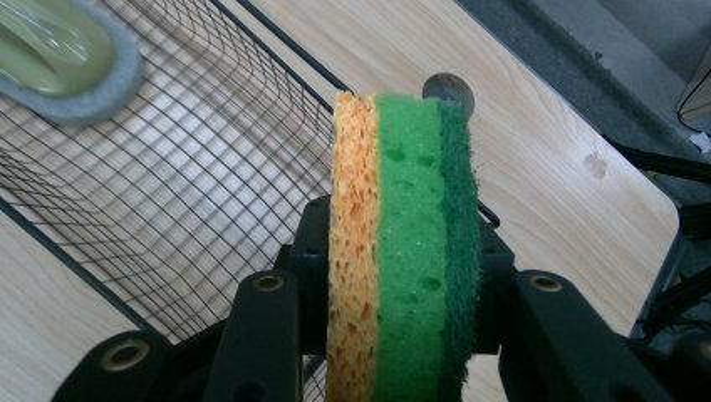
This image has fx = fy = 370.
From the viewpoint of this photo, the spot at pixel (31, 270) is 22.5 centimetres away.
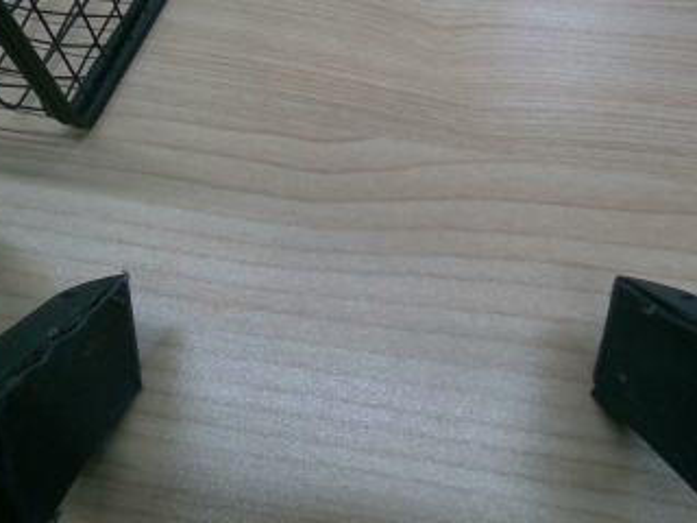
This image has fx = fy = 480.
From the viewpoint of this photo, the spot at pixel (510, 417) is 9.4 centimetres away.
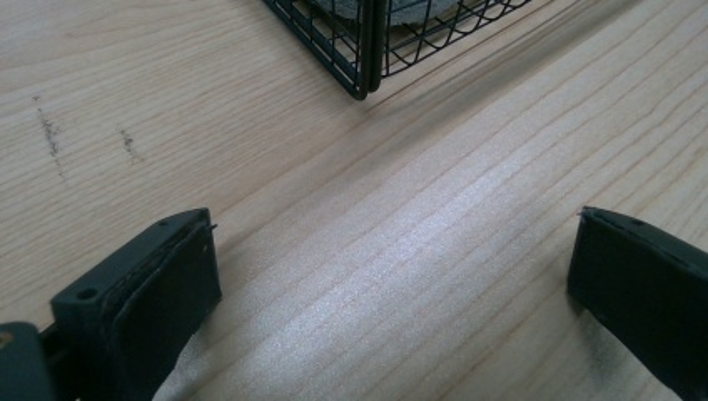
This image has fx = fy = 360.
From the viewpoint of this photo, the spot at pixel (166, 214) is 10.8 centimetres away.
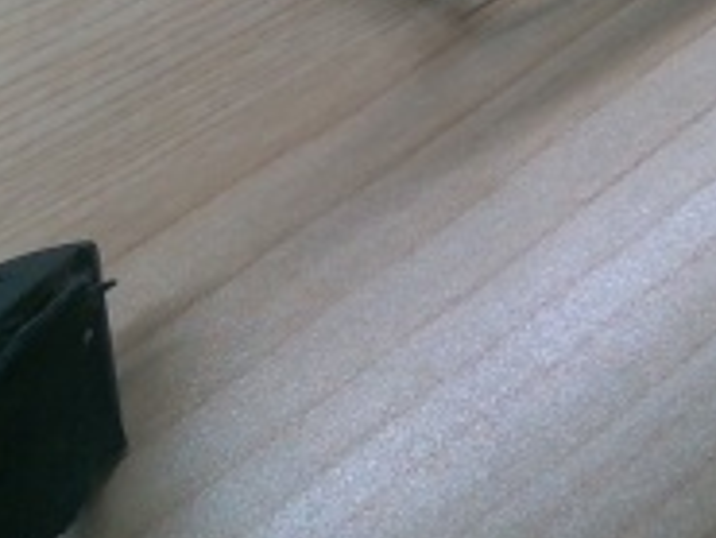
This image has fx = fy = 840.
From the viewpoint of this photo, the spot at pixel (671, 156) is 11.0 centimetres away.
